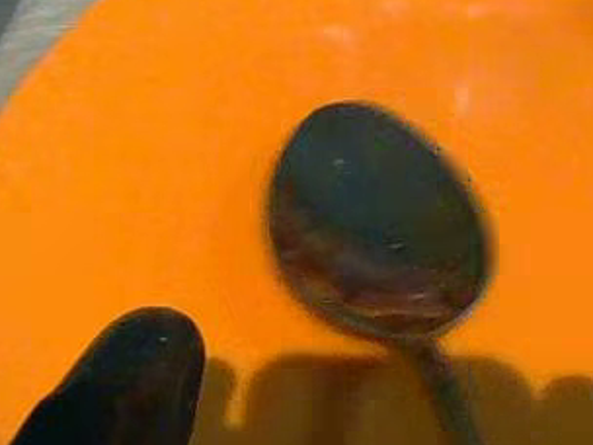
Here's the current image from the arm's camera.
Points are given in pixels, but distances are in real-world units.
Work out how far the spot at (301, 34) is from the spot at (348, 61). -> Somewhere around 1.2 cm.
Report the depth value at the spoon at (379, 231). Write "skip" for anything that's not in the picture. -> I'd estimate 14.6 cm.
